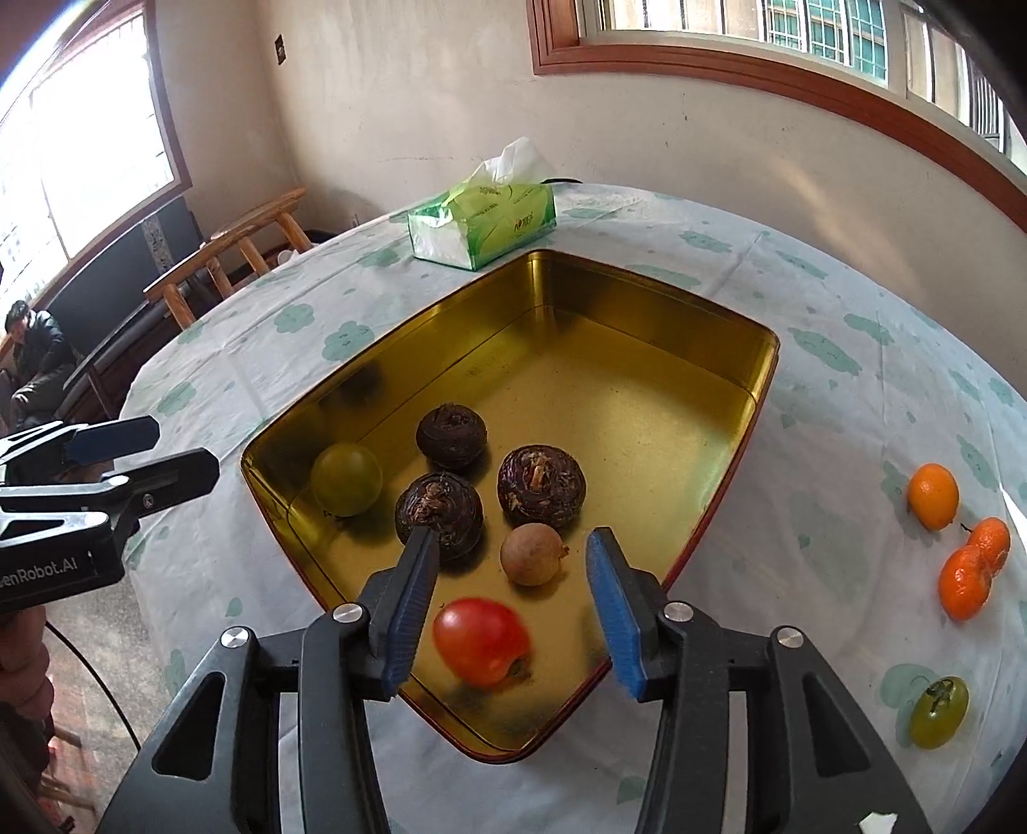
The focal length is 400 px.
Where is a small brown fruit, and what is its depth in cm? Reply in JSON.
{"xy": [533, 553], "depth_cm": 14.6}
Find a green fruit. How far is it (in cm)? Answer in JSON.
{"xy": [347, 478], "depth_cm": 17.0}
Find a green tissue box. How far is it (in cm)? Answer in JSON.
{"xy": [482, 222], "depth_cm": 31.7}
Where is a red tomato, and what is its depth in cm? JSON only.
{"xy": [481, 639], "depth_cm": 12.0}
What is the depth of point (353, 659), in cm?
6.3
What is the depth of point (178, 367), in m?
0.322
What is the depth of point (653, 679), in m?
0.060
